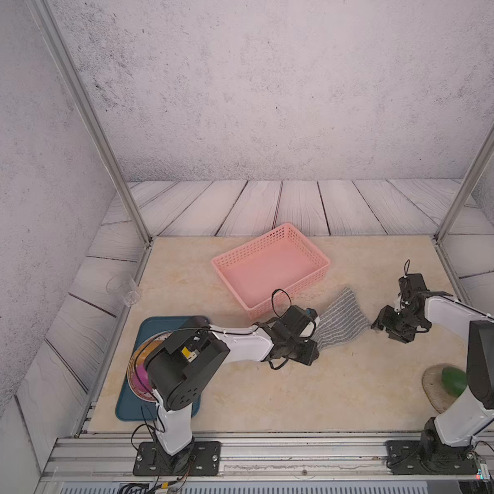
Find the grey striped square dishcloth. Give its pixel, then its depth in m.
(341, 317), 0.930 m
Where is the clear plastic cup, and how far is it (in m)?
(122, 286), 1.043 m
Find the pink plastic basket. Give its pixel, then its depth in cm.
(282, 259), 114.3 cm
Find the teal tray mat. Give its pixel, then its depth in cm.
(196, 397), 51.5 cm
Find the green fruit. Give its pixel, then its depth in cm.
(453, 378), 85.9 cm
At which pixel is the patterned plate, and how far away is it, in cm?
(138, 389), 81.6 cm
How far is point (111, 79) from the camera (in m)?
0.839
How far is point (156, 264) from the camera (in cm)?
116.1
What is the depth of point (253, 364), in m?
0.909
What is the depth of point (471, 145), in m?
0.984
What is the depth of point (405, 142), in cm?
97.7
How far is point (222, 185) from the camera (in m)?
1.093
